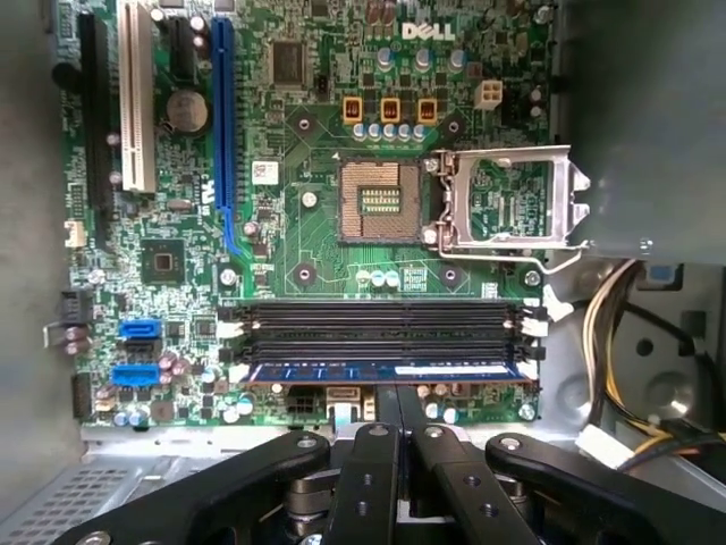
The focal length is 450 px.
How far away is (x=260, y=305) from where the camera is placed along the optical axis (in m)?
0.225

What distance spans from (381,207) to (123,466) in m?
0.190

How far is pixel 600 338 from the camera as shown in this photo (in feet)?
0.784

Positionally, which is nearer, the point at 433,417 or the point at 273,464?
the point at 273,464

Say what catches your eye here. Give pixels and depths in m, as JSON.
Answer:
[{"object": "green motherboard", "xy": [330, 149], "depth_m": 0.225}, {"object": "slim dark blue ram stick", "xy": [386, 370], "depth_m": 0.219}]

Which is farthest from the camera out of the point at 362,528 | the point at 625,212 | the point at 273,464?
the point at 625,212

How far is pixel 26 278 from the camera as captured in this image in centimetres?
20.0

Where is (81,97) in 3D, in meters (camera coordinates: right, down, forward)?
(-0.138, -0.088, 0.217)

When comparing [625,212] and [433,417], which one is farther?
[433,417]

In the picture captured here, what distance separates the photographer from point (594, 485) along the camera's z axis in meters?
0.090

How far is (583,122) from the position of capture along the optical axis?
0.699ft

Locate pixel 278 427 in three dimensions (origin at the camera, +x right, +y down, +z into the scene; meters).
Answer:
(-0.046, 0.081, 0.242)

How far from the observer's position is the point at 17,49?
0.643 ft

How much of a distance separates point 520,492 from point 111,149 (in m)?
0.223

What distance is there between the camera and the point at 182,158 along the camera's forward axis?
8.77 inches

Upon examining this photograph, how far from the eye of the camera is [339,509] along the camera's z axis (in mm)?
80

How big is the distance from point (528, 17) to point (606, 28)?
4.3cm
